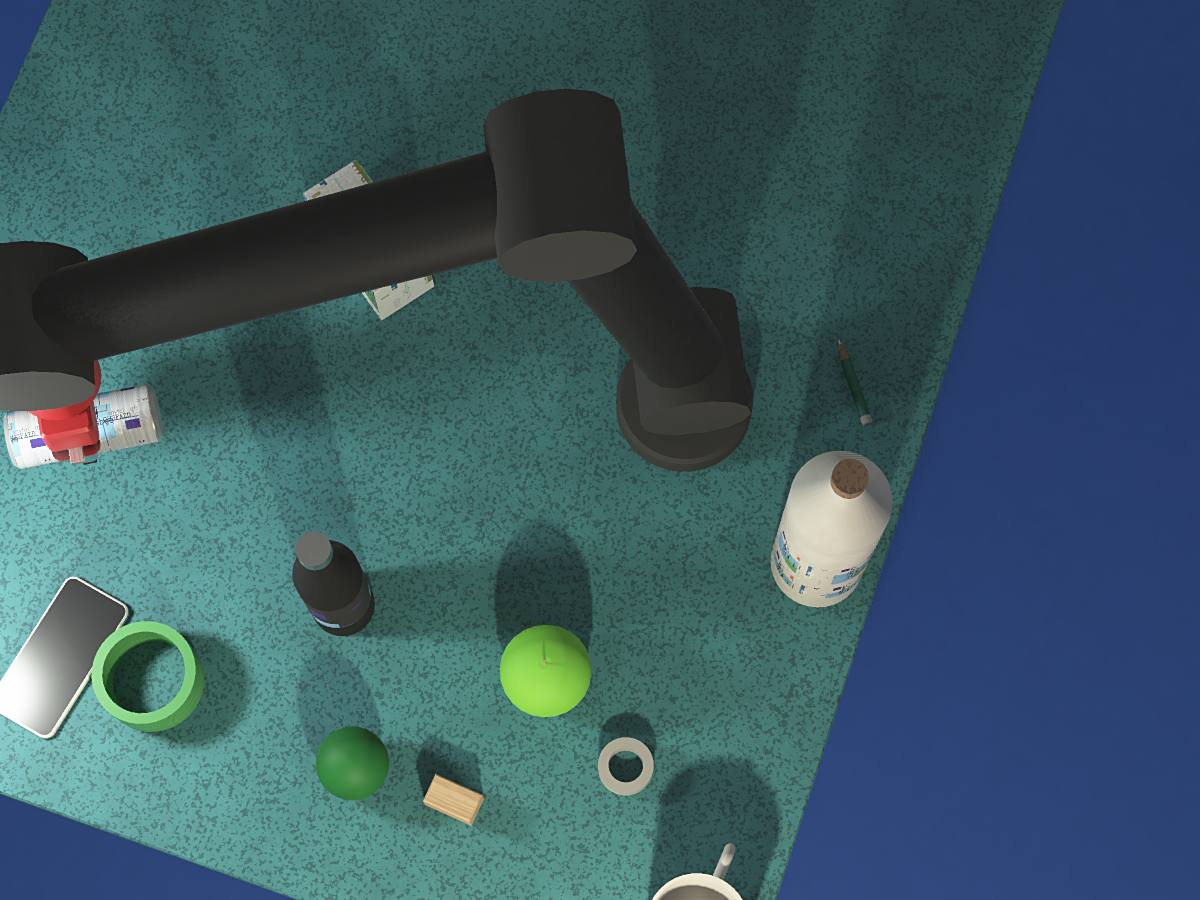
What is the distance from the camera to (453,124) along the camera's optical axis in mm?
2303

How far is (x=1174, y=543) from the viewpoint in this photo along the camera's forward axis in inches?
122.31

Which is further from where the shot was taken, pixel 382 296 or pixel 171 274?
pixel 382 296

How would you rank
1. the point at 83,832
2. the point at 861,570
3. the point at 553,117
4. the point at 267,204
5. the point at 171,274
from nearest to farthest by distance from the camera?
1. the point at 553,117
2. the point at 171,274
3. the point at 861,570
4. the point at 267,204
5. the point at 83,832

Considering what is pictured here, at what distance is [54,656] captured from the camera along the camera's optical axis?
84.59 inches

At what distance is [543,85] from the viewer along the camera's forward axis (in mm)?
2314

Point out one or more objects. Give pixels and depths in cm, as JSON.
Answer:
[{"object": "bottle", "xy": [830, 527], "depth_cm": 192.6}]

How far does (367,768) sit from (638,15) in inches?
32.10

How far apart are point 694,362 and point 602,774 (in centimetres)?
40.1

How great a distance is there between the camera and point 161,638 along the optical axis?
2.14 metres

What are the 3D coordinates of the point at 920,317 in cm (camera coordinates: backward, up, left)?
(-224.6, 13.0, -31.3)

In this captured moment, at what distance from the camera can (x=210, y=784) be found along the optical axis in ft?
6.97

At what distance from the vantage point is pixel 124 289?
5.725 ft

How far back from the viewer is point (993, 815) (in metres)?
3.01

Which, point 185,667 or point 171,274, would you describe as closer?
point 171,274

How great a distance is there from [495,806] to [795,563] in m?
0.36

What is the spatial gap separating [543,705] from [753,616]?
8.89 inches

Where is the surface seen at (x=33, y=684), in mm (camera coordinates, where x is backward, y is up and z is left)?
(-2141, -219, 528)
